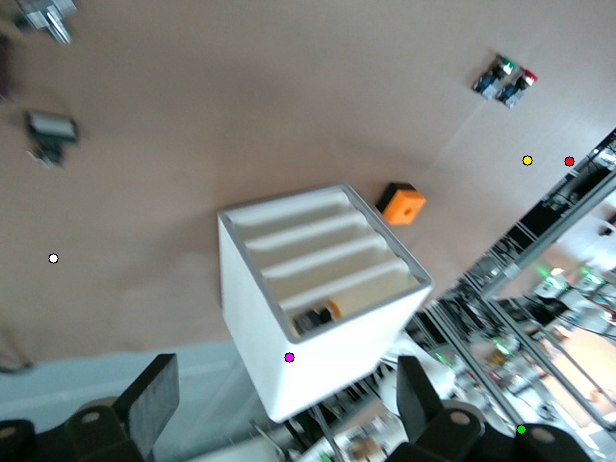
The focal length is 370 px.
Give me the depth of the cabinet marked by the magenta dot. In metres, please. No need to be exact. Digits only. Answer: 0.54
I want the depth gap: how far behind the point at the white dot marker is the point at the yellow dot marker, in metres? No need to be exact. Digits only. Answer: 0.55
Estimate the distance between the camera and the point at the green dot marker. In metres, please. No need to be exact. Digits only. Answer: 0.10
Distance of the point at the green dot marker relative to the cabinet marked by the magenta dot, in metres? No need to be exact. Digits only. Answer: 0.47
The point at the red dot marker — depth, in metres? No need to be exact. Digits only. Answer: 1.31
